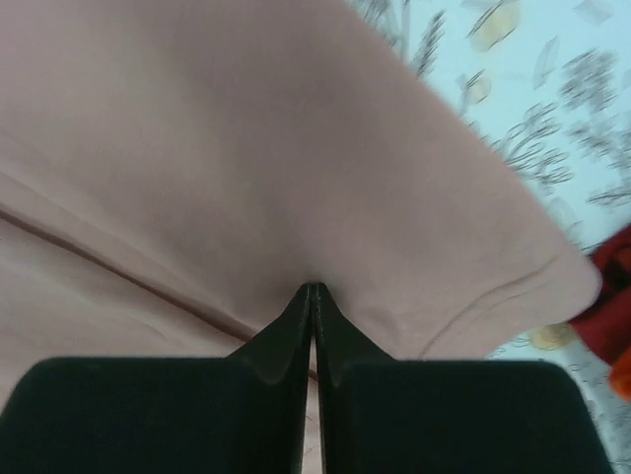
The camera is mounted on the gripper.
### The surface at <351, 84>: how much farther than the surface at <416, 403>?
88 millimetres

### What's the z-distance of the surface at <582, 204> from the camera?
155 millimetres

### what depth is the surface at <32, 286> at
138 millimetres

